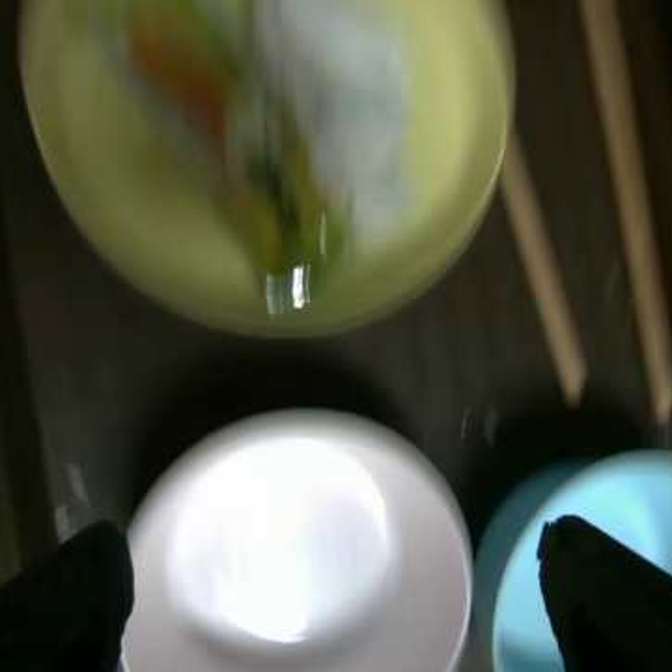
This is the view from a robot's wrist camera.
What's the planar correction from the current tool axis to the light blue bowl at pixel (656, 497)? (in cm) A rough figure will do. 14 right, 10 down
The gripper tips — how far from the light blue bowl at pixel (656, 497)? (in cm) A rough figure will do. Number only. 21
